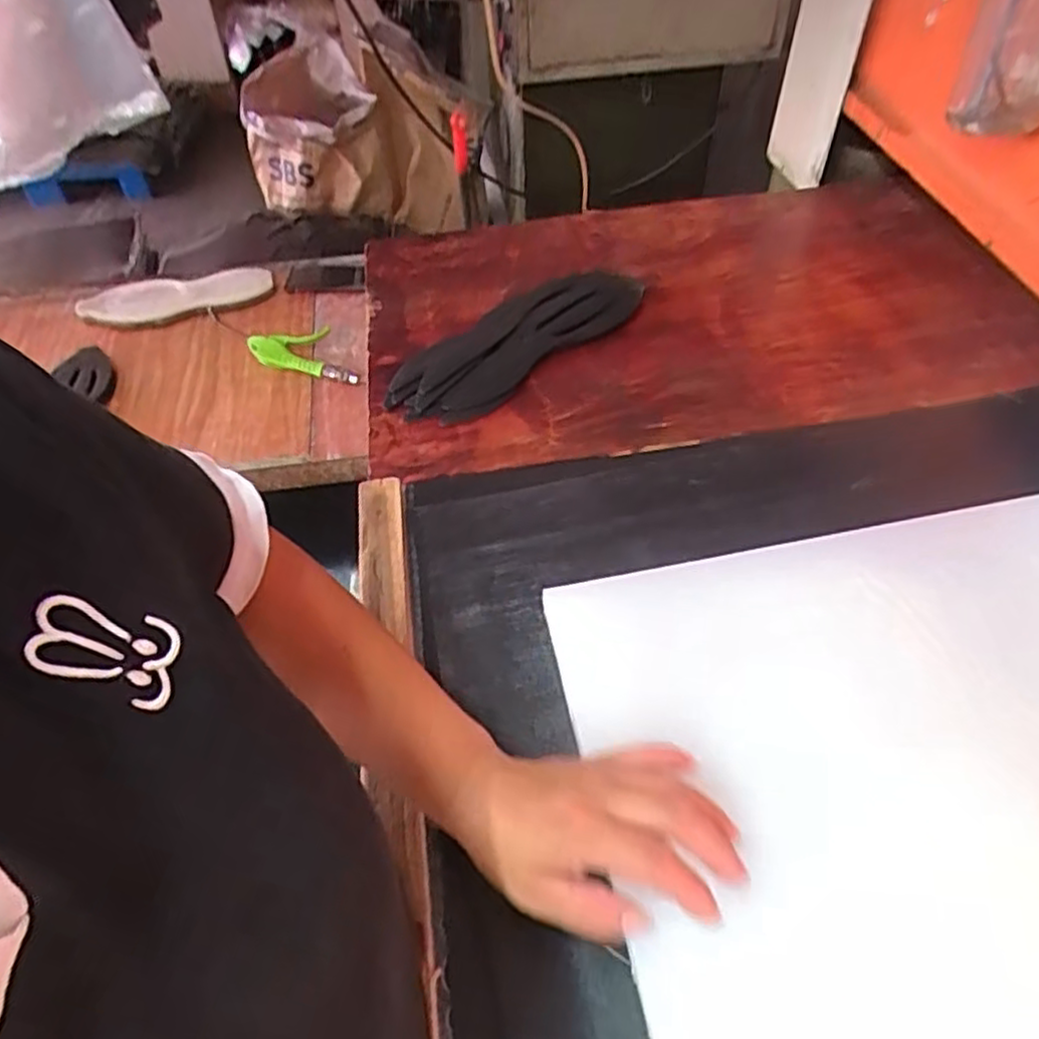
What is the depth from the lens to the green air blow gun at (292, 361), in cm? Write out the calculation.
Edge pixels: (252, 355), (359, 374)
True span across the view ≈ 15.6 cm
Apparent span = √((359 − 252)² + (374 − 355)²) = 109 px
Focal length ≈ 740 px
Depth = focal length × true span ÷ apparent span = 740 × 15.6 ÷ 109 = 105.9 cm
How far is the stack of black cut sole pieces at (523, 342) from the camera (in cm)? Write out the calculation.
Edge pixels: (404, 414), (631, 276)
True span across the view ≈ 25.8 cm
Apparent span = √((631 − 404)² + (414 − 276)²) = 266 px
Depth = focal length × true span ÷ apparent span = 740 × 25.8 ÷ 266 = 71.8 cm
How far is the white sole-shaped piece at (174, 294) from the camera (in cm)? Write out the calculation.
Edge pixels: (75, 315), (274, 282)
True span across the view ≈ 32.1 cm
Apparent span = √((274 − 75)² + (315 − 282)²) = 202 px
Depth = focal length × true span ÷ apparent span = 740 × 32.1 ÷ 202 = 117.6 cm
